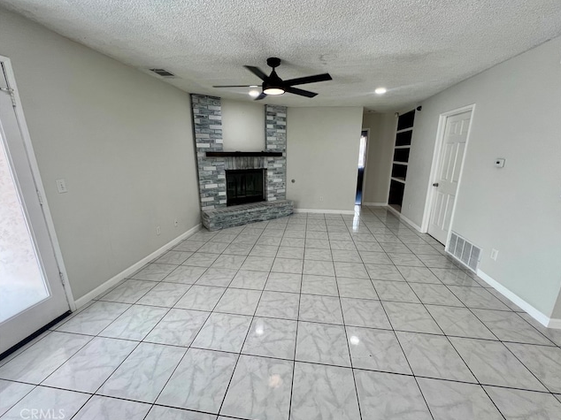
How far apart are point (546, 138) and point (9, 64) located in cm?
412

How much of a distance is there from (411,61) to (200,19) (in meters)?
2.10

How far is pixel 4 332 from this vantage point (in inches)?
61.7

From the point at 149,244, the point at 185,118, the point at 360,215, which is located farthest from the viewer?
the point at 360,215

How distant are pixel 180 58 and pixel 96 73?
2.61ft

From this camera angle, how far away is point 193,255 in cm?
311

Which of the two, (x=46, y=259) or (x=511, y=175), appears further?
(x=511, y=175)

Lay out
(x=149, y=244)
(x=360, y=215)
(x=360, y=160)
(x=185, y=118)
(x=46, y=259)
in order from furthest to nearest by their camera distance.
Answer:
1. (x=360, y=160)
2. (x=360, y=215)
3. (x=185, y=118)
4. (x=149, y=244)
5. (x=46, y=259)

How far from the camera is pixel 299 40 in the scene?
1.93 metres

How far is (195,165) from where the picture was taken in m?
4.05

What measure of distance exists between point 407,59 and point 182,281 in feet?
11.0

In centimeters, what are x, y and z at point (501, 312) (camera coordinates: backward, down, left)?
(-204, 93, -200)

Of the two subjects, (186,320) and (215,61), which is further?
(215,61)

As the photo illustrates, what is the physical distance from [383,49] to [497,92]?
1.44 metres

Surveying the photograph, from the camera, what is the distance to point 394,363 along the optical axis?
153cm

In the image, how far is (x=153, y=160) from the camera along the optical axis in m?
2.95

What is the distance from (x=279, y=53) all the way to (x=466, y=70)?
220 centimetres

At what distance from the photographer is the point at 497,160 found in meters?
2.38

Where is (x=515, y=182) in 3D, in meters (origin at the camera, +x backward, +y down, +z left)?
(-2.16, -0.26, -2.26)

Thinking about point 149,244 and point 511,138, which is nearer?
point 511,138

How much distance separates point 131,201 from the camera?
262 centimetres

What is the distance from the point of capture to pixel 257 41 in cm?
196

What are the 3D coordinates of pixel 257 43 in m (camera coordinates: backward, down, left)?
(-2.01, -1.48, 0.21)
